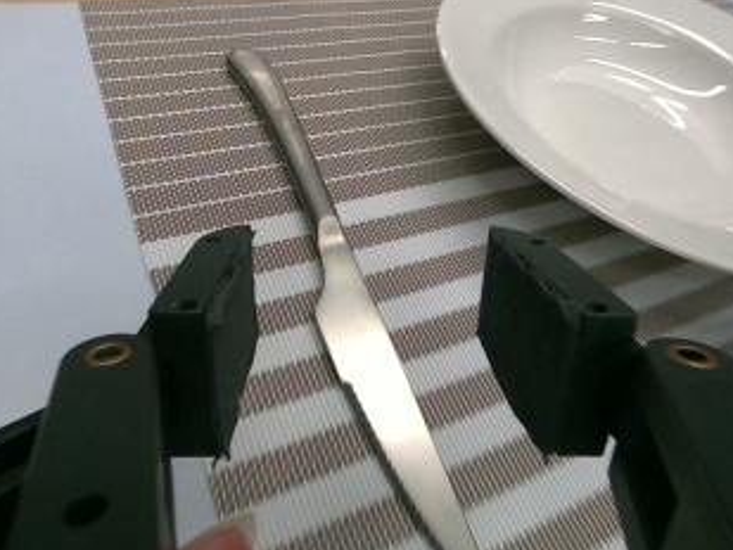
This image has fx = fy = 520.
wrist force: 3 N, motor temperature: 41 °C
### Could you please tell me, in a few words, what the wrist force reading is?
It is 3 N.

### Depth of the surface at (653, 392) from the viewer? A rough figure will do.
70 mm.

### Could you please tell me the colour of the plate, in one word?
White

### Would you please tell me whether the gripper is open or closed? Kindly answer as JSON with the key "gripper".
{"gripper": "open"}

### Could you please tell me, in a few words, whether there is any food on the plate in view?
No, none in view.

### Give me the depth of the white plate at (653, 133). A rough figure will do.
260 mm.

